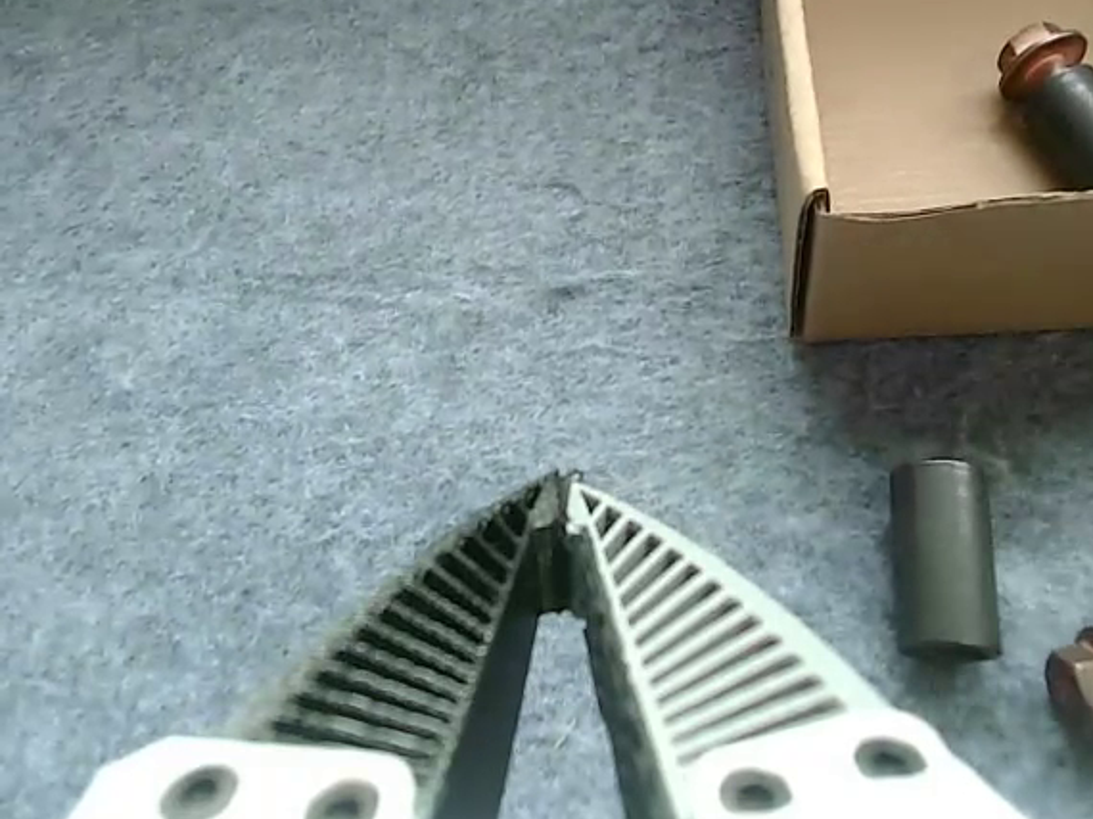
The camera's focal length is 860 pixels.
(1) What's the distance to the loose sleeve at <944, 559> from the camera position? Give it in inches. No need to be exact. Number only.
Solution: 6
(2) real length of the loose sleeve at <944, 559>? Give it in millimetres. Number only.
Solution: 35
